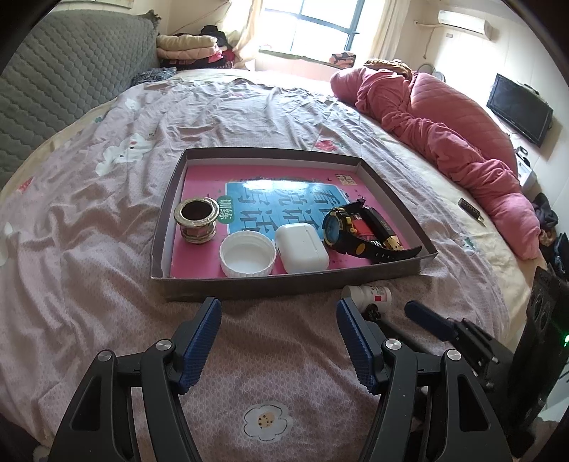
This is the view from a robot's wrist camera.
Say the depth of the surface at (211,156). Report lengths in inches.

11.9 in

Say the depth of the surface at (118,351). Report lengths in inches.

4.8 in

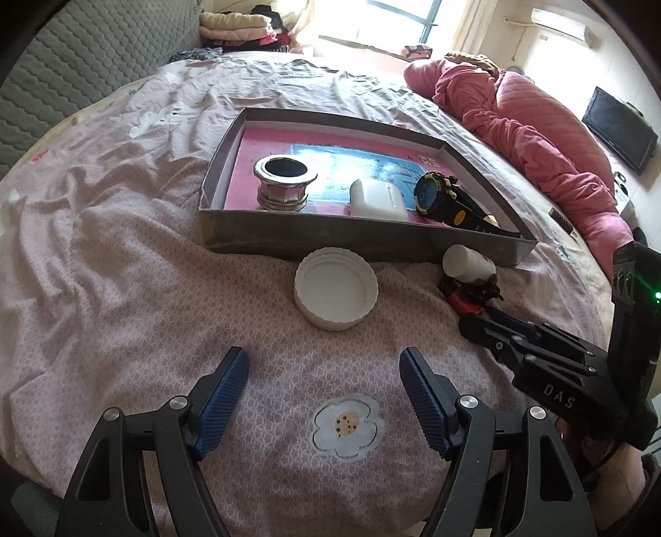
Say the depth of the surface at (124,151). Report lengths in inches.

7.9 in

Say the depth of the surface at (422,126). Report lengths in inches.

16.8 in

